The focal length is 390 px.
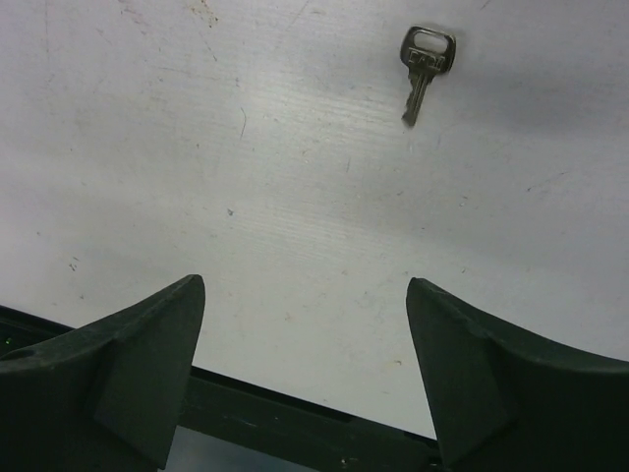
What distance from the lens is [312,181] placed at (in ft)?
0.814

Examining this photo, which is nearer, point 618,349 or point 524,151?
point 524,151

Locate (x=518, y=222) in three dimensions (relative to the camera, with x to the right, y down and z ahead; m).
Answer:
(0.123, -0.007, 0.230)

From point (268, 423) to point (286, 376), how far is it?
0.360 feet

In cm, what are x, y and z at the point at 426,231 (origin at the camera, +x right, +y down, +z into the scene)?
(7.3, -0.2, 25.0)

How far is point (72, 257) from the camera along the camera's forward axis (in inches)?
14.16

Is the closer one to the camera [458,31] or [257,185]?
[458,31]

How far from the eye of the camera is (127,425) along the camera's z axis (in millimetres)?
87

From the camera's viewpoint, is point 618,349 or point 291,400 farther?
point 291,400

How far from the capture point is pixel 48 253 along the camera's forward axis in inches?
14.40

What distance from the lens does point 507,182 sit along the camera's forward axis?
217mm

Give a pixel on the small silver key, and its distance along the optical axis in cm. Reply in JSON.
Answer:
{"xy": [426, 71], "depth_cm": 18.9}

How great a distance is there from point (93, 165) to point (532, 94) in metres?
0.289

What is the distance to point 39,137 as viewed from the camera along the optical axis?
282 millimetres

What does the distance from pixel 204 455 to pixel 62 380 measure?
0.601 metres

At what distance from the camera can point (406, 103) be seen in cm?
20.5

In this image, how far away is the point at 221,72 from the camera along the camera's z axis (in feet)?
0.721

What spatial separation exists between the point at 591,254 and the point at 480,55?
13.9 cm
